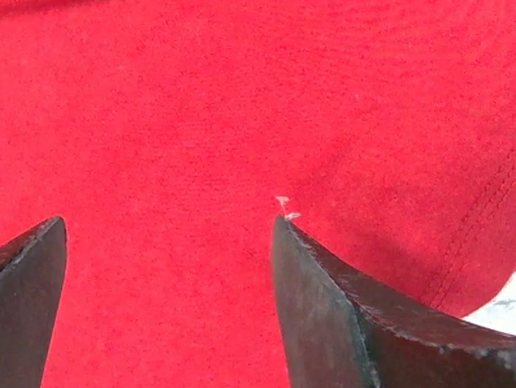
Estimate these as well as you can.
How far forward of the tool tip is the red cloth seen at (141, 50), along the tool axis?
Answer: about 103mm
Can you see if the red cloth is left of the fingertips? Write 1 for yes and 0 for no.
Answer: 1
